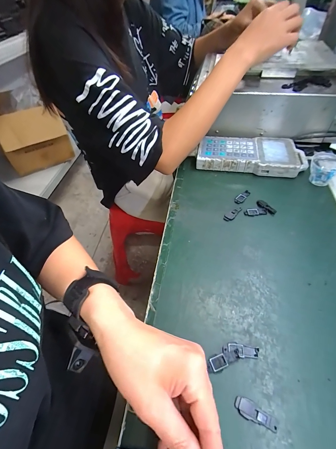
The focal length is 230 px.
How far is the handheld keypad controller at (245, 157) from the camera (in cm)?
49.2
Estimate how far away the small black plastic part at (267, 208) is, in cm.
40.6
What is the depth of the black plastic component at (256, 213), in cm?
40.3
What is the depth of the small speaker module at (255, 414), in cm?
22.7
